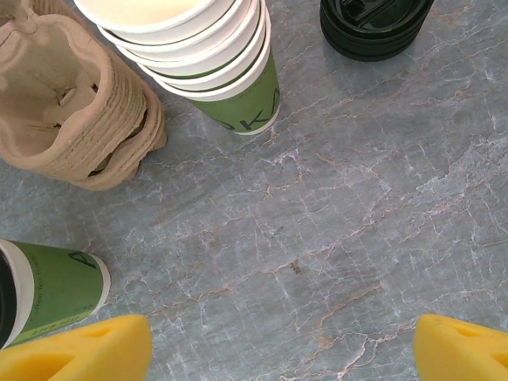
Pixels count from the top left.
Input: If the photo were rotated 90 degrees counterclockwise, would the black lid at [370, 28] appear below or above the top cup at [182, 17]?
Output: Above
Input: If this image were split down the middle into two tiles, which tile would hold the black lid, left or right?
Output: Right
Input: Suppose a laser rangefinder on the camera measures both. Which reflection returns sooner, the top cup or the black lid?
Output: The top cup
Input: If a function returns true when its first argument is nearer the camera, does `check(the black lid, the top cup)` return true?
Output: No
